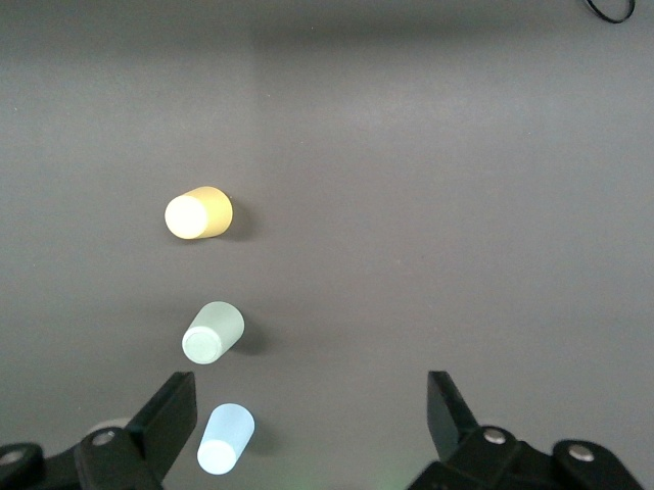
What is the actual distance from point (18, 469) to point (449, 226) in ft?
1.840

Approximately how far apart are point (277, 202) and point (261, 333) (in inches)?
8.25

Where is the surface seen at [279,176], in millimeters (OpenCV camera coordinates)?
(-74, -103, 581)

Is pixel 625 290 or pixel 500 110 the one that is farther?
pixel 625 290

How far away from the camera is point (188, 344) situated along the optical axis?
1.766ft

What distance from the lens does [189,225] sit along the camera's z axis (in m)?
0.513

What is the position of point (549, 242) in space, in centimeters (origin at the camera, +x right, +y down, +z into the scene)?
(32.9, -0.6, 58.8)

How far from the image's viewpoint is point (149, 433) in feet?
0.379

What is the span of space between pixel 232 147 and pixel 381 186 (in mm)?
225

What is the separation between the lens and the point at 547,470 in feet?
0.322

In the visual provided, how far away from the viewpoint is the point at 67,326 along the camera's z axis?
63.5 centimetres

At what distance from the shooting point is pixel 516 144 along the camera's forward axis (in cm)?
56.3

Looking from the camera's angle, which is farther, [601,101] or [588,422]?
[588,422]

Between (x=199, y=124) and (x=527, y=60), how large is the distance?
1.541ft

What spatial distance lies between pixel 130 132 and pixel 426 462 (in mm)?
708

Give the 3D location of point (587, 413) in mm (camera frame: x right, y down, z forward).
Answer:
(420, 273, 638)

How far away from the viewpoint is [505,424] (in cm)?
64.6

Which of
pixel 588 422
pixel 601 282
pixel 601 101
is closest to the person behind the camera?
pixel 601 101

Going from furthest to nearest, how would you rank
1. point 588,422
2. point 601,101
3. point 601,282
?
1. point 588,422
2. point 601,282
3. point 601,101

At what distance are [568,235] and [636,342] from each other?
21.0 cm

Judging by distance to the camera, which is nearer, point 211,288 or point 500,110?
point 500,110

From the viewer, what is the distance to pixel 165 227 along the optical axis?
60.1 cm

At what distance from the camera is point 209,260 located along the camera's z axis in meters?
0.609
